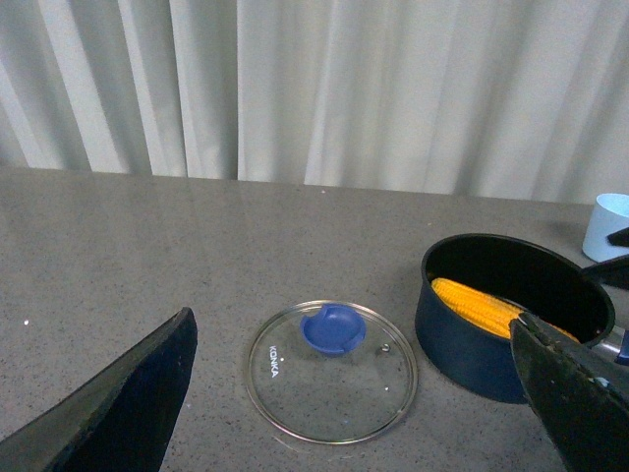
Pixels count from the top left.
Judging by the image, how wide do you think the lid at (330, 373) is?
~6.4 inches
